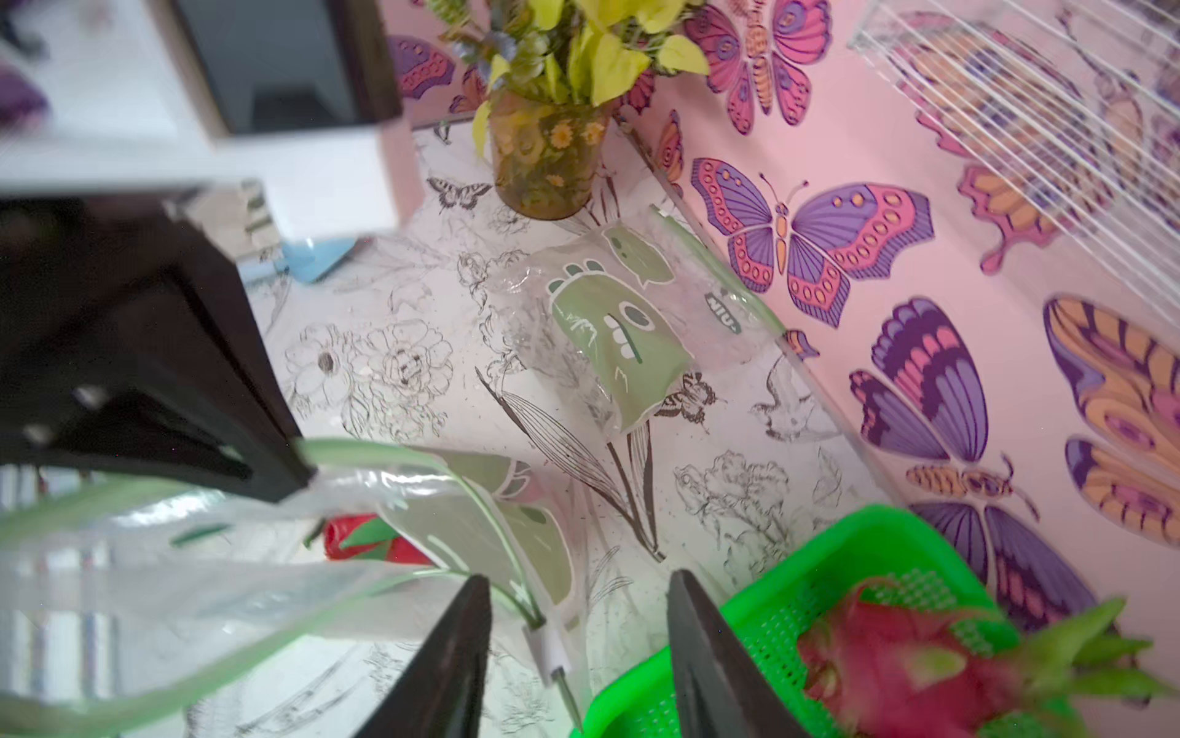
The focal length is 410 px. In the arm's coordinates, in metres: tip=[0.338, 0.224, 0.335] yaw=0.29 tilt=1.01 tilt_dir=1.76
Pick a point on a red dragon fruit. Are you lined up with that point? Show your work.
Red dragon fruit: at (899, 682)
Spot straight below the gripper: (522, 621)
Error right in the image ≈ 0.275 m
Error up in the image ≈ -0.035 m
Image right, in the arm's axes = (cos(yaw), sin(yaw)) = (cos(0.29), sin(0.29)) = (0.958, 0.286)
Image up, in the arm's axes = (-sin(yaw), cos(yaw)) = (-0.286, 0.958)
Move = error right · image right + error up · image up = 0.275 · (0.958, 0.286) + (-0.035) · (-0.286, 0.958) = (0.273, 0.045) m
Goal = tip + move = (0.338, 0.224) + (0.273, 0.045) = (0.611, 0.269) m
Length of the move = √(0.273² + 0.045²) = 0.277 m
Lined up (within 0.02 m)? 0.277 ≥ 0.02, so no
